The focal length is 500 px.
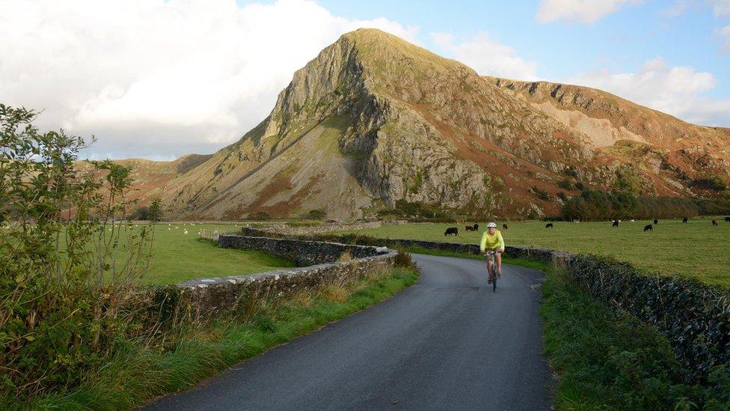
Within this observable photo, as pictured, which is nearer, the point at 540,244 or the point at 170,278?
the point at 170,278

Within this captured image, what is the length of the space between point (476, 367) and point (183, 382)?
14.3 ft

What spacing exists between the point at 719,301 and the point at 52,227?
789 centimetres

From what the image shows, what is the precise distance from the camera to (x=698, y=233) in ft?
143

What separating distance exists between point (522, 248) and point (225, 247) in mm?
25366

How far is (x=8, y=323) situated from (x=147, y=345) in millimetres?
2088

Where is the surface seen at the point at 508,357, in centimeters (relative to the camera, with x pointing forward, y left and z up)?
(858, -245, -258)

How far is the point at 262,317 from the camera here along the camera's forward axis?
10.6 m

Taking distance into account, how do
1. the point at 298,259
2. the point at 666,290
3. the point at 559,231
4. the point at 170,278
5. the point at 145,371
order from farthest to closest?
the point at 559,231
the point at 298,259
the point at 170,278
the point at 666,290
the point at 145,371

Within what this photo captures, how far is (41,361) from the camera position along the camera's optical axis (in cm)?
571

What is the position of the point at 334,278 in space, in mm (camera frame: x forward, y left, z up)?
(15422, 925, -2216)

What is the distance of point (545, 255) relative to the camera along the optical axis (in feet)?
89.6

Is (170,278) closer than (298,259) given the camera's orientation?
Yes

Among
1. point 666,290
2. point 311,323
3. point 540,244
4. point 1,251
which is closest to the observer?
point 1,251

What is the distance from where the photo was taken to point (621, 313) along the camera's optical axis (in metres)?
8.80

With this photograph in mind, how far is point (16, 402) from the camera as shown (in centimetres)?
525

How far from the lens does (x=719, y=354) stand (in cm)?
531

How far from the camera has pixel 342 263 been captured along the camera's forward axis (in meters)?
16.3

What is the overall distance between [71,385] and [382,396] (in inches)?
149

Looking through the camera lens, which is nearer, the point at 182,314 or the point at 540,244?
the point at 182,314

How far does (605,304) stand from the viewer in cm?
1161

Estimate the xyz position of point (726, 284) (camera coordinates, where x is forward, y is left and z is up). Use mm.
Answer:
(13992, -10020, -2176)

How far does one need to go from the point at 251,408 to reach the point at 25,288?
2.88m
